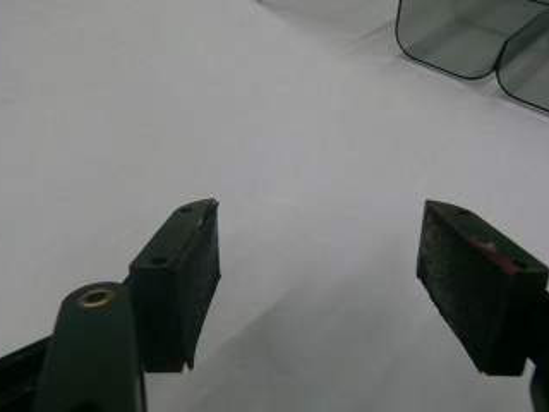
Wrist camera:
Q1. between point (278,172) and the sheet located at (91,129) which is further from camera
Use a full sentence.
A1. Comparing point (278,172) with the sheet located at (91,129), the object at greater depth is the sheet located at (91,129).

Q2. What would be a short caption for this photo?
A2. Open gripper above a white surface

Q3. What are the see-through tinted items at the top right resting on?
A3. The white surface

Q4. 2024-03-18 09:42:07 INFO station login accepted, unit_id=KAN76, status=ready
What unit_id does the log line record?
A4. The log line records the unit_id KAN76.

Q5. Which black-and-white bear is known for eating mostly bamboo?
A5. The giant panda is known for eating mostly bamboo.

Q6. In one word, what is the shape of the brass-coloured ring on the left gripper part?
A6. Round

